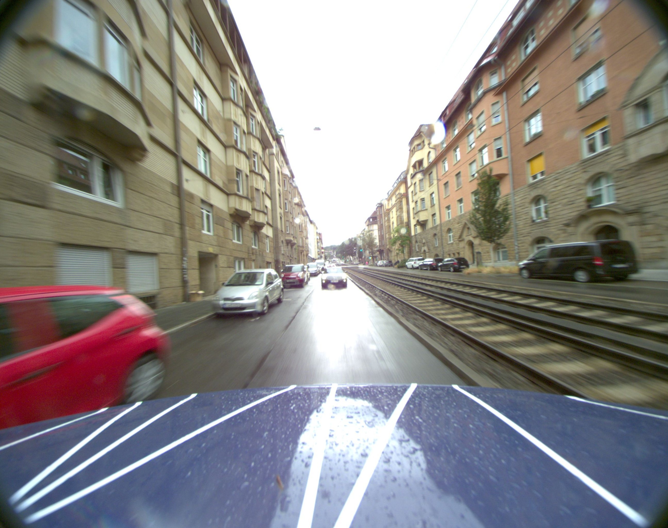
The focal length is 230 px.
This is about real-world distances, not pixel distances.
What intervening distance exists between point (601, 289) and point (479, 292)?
455 centimetres

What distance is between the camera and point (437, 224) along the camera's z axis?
3562 centimetres

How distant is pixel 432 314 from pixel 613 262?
375 inches

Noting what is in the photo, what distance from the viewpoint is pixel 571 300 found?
7.62m

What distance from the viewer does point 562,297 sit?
7.91 m

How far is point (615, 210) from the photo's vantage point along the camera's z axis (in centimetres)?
1310

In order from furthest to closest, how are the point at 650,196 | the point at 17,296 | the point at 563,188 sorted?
the point at 563,188 → the point at 650,196 → the point at 17,296

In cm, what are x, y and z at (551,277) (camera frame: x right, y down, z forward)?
(1153, 58, 1251)

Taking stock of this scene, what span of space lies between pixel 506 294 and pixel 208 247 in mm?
14382

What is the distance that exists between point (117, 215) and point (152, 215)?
148cm

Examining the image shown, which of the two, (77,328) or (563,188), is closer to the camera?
(77,328)

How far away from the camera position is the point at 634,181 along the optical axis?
12.5 metres

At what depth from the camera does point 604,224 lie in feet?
46.1

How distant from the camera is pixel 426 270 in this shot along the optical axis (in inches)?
1182

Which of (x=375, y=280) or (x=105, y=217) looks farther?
(x=375, y=280)

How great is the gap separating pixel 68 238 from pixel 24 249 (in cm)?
94

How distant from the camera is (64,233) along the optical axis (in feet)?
19.5

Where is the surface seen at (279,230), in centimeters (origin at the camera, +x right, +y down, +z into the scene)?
(-721, -462, 3023)

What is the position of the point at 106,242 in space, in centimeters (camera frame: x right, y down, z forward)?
(-685, -71, 702)

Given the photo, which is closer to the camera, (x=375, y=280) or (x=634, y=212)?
(x=634, y=212)

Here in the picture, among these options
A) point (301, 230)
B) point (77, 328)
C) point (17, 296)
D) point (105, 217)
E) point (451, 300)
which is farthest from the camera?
point (301, 230)

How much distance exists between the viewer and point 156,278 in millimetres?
8988

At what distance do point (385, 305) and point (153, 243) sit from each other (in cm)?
900
